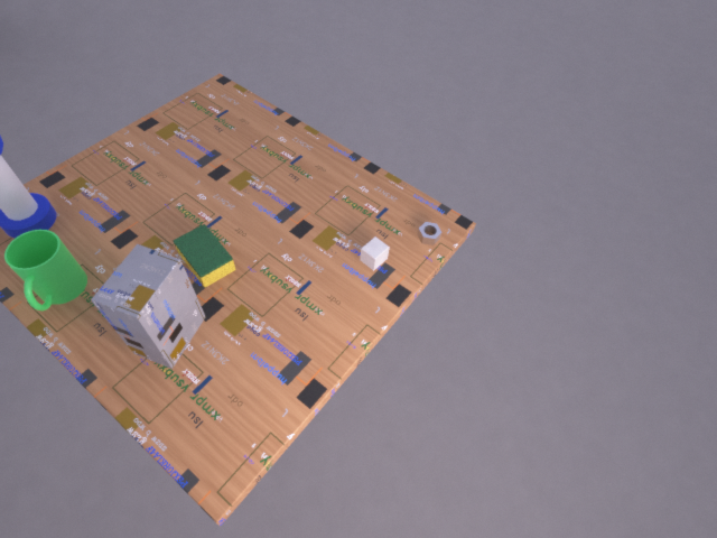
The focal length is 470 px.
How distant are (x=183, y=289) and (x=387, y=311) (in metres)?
0.334

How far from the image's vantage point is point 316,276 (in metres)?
0.848

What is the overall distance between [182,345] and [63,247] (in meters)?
0.245

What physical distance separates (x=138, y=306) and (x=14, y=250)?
0.970ft

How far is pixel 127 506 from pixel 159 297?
1164 millimetres

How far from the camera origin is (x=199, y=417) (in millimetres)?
695

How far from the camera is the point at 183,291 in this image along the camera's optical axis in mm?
689

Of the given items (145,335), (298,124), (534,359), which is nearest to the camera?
(145,335)

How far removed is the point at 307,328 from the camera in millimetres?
787

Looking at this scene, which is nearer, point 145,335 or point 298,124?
point 145,335

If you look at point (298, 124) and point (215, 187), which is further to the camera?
point (298, 124)

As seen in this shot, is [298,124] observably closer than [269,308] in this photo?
No

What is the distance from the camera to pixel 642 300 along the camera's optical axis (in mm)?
1993

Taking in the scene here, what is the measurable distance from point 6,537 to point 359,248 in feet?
4.674

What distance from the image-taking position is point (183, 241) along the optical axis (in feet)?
2.720

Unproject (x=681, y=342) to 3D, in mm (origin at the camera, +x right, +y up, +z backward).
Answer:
(1298, -295, -1889)

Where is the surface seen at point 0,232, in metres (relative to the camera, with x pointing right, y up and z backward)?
(-0.658, 0.067, -0.864)

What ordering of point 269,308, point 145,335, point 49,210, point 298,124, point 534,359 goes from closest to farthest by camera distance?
1. point 145,335
2. point 269,308
3. point 49,210
4. point 298,124
5. point 534,359

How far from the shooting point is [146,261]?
0.646m

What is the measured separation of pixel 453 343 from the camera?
1.831 metres

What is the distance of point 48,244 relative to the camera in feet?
2.541

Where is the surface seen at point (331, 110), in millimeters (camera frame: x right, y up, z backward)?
(-152, 877, -2601)

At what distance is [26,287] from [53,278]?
0.135 ft
